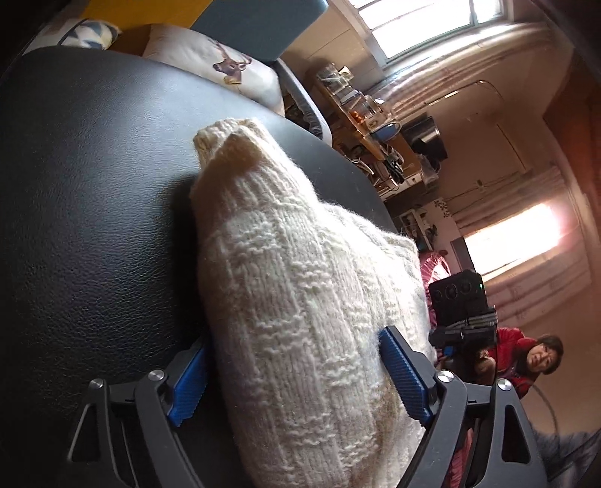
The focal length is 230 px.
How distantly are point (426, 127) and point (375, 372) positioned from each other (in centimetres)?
247.4

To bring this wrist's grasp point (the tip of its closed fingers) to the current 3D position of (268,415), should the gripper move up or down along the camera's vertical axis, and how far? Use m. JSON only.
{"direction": "down", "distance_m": 0.027}

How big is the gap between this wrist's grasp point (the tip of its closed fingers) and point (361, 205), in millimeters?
398

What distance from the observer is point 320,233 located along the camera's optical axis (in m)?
0.11

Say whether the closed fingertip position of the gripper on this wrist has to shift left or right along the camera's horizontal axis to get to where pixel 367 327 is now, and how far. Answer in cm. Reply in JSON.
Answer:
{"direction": "right", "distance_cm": 3.3}

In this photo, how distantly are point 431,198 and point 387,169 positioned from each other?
1.25m

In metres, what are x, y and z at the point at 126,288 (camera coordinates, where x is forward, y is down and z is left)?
(0.100, 0.014, 0.095)

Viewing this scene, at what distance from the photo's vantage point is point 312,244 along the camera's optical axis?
0.10m

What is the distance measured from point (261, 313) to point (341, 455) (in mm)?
75

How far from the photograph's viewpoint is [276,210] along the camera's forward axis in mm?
106

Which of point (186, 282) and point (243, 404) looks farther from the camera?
point (186, 282)

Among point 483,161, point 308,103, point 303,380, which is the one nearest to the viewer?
point 303,380

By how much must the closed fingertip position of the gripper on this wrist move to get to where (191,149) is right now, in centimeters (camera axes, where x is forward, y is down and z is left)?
(4.1, -13.6, 9.7)

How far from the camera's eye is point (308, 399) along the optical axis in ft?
0.26

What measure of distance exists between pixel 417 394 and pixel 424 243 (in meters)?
2.69

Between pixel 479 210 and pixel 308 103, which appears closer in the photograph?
pixel 308 103

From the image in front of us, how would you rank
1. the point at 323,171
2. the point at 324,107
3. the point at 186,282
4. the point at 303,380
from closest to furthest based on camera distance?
the point at 303,380 → the point at 186,282 → the point at 323,171 → the point at 324,107

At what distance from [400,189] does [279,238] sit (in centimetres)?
232.3

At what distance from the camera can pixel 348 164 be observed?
21.76 inches

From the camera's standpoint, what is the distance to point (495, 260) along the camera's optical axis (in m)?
2.07

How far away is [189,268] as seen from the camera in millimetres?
136

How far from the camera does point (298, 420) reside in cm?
7.7

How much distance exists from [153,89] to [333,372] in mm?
293

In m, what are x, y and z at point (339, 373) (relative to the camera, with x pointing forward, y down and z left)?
(0.087, 0.046, -0.016)

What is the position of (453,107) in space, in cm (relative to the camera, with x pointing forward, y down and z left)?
(152.9, -154.6, -152.6)

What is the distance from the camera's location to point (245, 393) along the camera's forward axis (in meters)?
0.08

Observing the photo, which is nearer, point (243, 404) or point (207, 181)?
point (243, 404)
